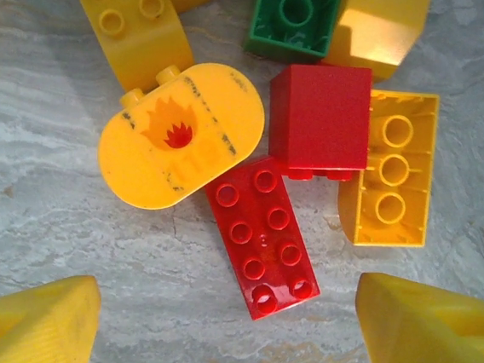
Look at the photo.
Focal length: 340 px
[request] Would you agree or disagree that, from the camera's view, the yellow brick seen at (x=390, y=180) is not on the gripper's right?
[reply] disagree
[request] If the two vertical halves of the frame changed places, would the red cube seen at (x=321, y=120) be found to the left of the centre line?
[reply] yes
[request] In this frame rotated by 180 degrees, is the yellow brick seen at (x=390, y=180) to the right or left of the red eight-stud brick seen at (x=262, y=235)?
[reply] left
